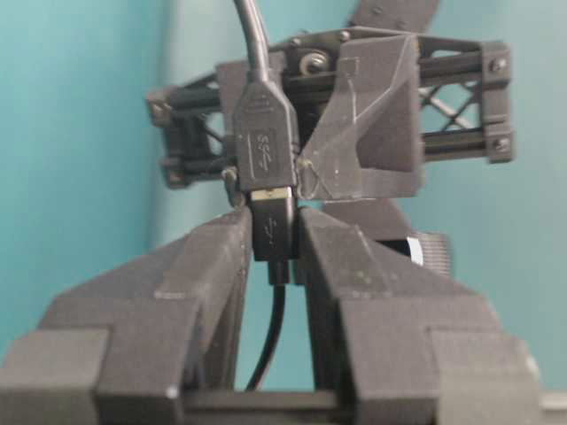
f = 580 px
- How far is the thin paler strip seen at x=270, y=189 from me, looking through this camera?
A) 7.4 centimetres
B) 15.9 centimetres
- B
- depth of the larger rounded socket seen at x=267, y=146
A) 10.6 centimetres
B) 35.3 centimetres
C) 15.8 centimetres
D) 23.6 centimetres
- C
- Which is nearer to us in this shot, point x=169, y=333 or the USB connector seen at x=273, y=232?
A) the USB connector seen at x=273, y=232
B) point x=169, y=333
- B
